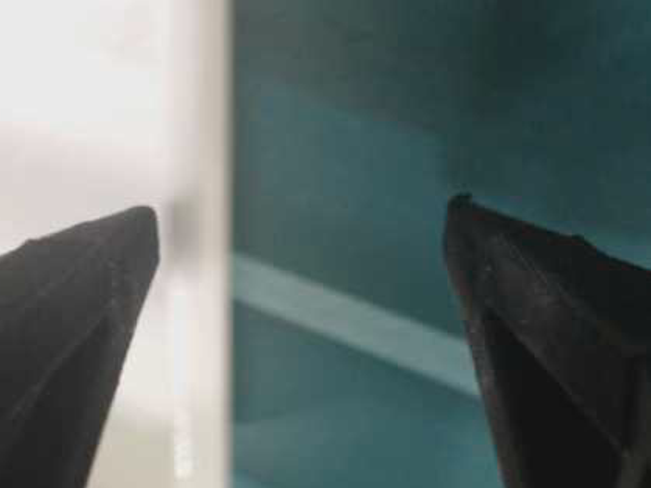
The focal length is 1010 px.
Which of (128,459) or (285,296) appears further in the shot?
(128,459)

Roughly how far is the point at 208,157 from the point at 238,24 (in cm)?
2.9

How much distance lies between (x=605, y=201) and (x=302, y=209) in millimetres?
59

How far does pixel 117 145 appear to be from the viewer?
0.210 meters

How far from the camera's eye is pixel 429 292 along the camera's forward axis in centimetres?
19.0

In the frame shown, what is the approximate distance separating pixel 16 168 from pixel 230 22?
7.7 cm

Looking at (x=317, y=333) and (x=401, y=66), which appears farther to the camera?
(x=317, y=333)

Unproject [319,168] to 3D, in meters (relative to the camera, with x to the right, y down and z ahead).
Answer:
(-0.001, -0.014, 0.189)

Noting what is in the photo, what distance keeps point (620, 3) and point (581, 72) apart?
12 mm

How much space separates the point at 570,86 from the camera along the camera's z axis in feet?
0.514

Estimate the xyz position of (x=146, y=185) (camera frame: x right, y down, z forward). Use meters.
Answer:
(-0.038, -0.012, 0.211)

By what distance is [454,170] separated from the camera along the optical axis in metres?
0.174

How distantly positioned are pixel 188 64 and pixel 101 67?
0.023m

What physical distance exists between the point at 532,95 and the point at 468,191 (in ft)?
0.071

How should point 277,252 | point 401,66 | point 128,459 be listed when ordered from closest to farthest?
point 401,66
point 277,252
point 128,459

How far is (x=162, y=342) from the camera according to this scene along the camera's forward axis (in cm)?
23.3

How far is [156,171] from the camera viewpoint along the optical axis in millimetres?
207

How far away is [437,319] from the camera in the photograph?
0.631ft

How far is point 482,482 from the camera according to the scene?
204 mm

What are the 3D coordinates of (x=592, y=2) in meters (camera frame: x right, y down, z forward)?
(0.039, -0.035, 0.148)

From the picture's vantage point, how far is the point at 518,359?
0.143 meters

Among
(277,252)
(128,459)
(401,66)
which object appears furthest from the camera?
(128,459)
